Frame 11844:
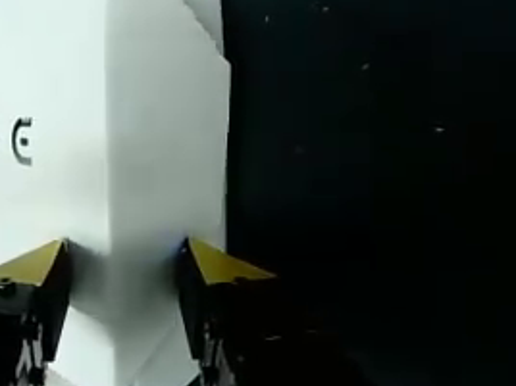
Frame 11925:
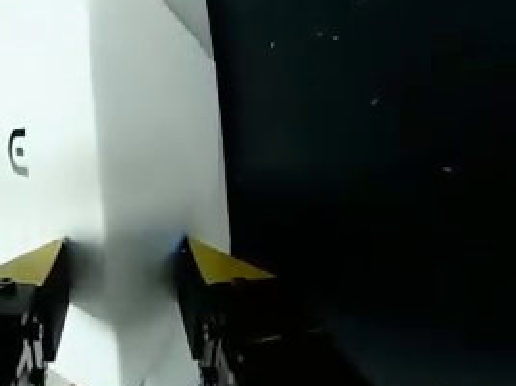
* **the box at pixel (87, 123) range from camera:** 9.0 centimetres
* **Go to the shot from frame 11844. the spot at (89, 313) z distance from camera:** 10.8 centimetres
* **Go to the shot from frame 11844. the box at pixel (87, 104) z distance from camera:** 9.6 centimetres
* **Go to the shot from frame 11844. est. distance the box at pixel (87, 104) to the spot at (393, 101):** 7.9 centimetres
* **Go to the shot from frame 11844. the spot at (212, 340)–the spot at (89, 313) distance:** 4.4 centimetres
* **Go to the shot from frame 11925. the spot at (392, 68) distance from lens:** 9.3 centimetres
